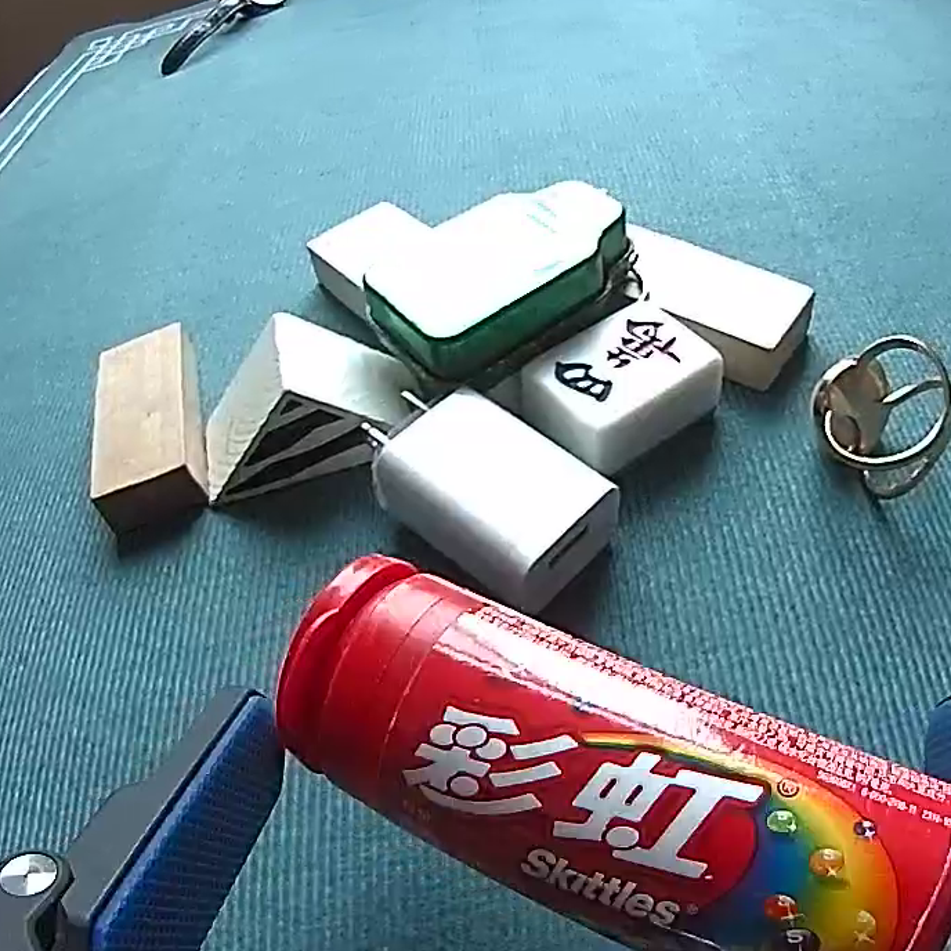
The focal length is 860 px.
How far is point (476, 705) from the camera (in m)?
0.101
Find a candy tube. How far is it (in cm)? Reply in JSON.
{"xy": [628, 784], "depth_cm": 9.3}
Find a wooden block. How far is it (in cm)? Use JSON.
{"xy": [144, 431], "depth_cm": 19.3}
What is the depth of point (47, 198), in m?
0.318
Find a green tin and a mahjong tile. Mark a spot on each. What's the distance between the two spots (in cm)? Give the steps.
Green tin: at (499, 275), depth: about 19.4 cm
Mahjong tile: at (624, 376), depth: about 19.1 cm
Offset in the image plane: about 3.7 cm
Depth offset = 19.4 - 19.1 = 0.3 cm
Total distance = sqrt(offset in the image plane^2 + depth offset^2) = sqrt(3.7^2 + 0.3^2) = 3.7 cm
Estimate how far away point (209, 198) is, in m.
0.298
